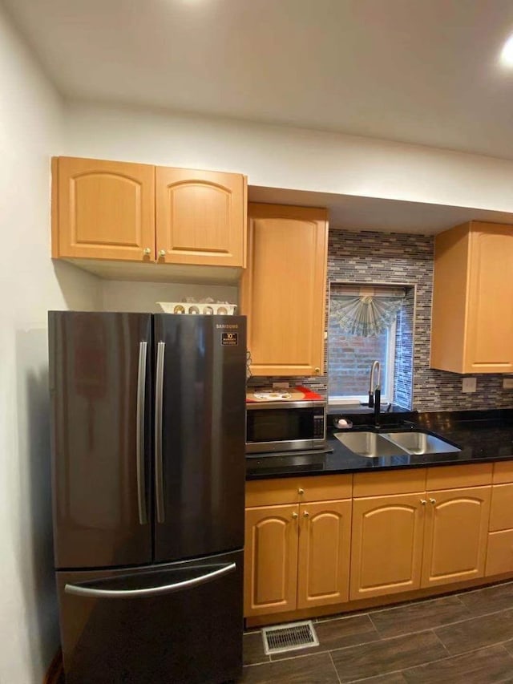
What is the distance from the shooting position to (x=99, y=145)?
4.87ft

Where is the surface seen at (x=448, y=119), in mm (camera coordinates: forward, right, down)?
(1550, 951, -1100)

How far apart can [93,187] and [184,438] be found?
1182 millimetres

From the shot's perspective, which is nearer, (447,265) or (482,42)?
(482,42)

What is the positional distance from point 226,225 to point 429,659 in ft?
7.51

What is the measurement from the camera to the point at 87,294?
1775mm

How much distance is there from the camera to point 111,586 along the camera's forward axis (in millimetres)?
1219

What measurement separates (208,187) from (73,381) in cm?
105

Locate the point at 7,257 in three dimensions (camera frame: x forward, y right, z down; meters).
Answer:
(1.10, -0.87, -0.30)

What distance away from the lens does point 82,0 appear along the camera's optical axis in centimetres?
102

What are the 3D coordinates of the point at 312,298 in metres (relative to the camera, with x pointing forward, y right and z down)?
(1.83, 0.33, -0.25)

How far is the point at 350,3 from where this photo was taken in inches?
39.8

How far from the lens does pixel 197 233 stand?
1.51 metres

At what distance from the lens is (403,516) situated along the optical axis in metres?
1.70

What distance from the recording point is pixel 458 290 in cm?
212

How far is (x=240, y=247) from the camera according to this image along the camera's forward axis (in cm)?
155

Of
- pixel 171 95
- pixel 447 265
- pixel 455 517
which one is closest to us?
pixel 171 95

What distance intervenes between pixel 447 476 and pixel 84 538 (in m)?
1.80

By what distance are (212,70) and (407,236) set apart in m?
1.71

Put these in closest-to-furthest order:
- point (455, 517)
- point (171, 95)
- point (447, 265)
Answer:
point (171, 95) < point (455, 517) < point (447, 265)

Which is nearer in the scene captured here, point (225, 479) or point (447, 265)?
point (225, 479)

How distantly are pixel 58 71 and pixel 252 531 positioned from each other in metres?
2.24
